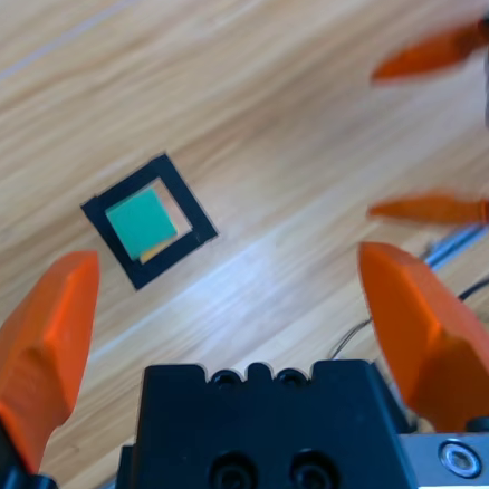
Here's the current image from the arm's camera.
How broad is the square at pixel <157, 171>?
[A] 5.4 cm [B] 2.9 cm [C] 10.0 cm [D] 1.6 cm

C

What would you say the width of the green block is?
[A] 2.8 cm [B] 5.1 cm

B

